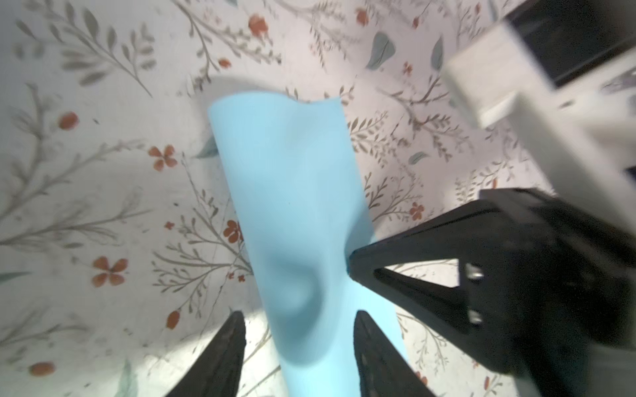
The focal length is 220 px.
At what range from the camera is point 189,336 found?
0.373 feet

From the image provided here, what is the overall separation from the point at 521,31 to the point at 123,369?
208 mm

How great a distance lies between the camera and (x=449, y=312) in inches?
4.63

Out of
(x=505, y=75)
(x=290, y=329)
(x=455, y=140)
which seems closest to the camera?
(x=505, y=75)

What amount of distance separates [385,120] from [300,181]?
0.082 m

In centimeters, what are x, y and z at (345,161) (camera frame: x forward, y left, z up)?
(14.8, -3.1, 2.2)

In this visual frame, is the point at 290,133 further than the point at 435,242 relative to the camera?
Yes

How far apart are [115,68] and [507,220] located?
18.7 centimetres

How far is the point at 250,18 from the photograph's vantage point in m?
0.128

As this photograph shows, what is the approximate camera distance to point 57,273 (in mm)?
95

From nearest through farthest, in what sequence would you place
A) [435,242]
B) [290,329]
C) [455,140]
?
[435,242] < [290,329] < [455,140]

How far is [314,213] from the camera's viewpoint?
0.135m

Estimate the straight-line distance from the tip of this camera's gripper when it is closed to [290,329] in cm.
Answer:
4.0

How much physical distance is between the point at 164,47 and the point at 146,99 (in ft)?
0.087

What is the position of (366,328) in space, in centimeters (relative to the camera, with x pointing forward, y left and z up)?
(8.0, -2.4, -4.4)

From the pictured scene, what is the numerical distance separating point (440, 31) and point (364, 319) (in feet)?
0.727

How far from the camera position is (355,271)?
140mm

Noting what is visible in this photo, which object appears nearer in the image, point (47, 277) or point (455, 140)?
point (47, 277)

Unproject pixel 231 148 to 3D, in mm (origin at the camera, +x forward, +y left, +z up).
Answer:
(117, 36, 24)

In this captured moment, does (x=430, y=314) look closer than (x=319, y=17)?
Yes

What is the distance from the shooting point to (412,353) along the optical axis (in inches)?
6.65

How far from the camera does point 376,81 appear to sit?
160 millimetres

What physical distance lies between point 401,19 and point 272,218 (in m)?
0.173

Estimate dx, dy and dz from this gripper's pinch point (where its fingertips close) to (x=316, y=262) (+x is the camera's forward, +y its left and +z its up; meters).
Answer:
(0.040, -0.011, 0.014)

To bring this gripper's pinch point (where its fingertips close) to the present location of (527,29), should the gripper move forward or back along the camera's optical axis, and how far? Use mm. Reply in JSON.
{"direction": "back", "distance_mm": 17}

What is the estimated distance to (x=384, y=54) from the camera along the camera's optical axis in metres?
0.163

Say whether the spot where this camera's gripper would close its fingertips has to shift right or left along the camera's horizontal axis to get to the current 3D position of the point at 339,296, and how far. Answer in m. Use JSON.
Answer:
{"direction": "right", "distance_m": 0.027}
